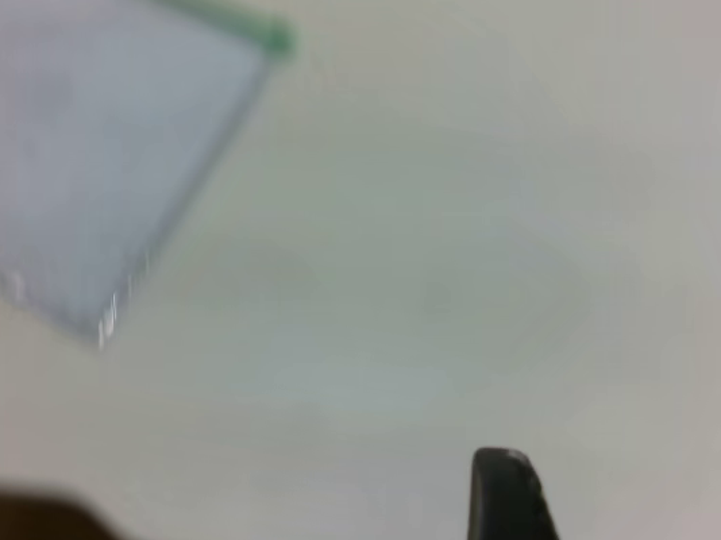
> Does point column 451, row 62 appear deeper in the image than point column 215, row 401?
Yes.
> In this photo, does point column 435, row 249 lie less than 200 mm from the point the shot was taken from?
No.
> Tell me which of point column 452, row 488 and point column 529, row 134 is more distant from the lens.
point column 529, row 134
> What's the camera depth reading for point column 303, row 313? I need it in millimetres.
487
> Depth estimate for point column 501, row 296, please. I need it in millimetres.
493
